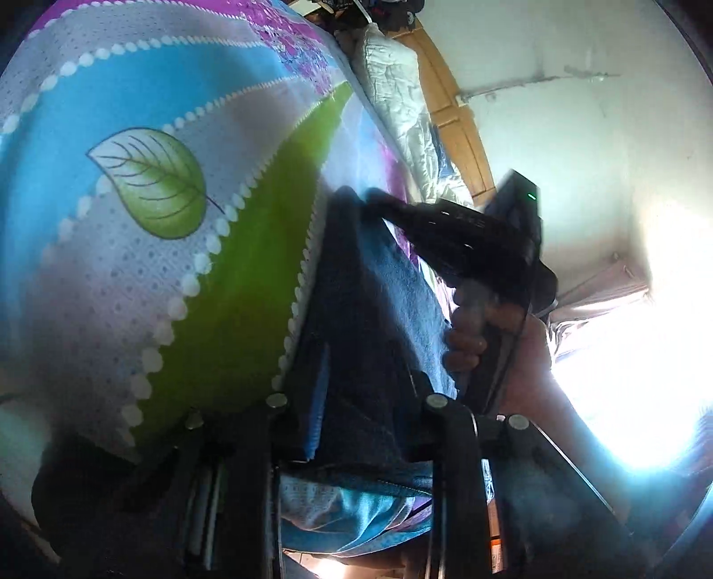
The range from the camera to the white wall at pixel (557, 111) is 1290 millimetres.
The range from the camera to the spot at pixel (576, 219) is 1764 millimetres.
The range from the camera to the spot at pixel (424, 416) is 76 millimetres.
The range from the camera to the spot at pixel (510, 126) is 1482 millimetres.
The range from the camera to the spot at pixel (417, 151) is 1173 millimetres.
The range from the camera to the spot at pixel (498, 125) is 1493 millimetres.
